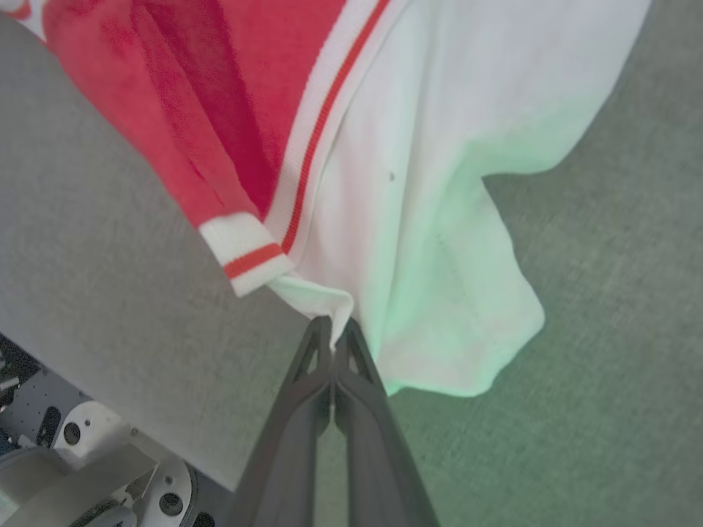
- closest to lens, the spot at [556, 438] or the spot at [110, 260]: spot at [556, 438]
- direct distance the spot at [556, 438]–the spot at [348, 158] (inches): 4
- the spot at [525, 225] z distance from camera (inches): 5
